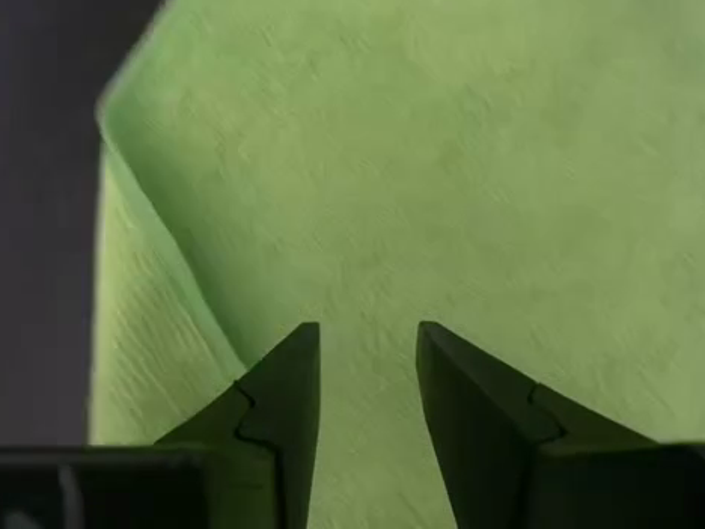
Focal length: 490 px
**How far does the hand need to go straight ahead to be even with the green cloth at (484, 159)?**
Roughly 1.4in ahead of the tips.

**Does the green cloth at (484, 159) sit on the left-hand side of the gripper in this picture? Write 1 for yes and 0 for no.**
0

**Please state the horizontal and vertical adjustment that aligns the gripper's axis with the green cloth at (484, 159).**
You'd move 1.3in to the right and 1.4in up.

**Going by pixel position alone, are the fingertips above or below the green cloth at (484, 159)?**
In the 2D image, the fingertips are below the green cloth at (484, 159).

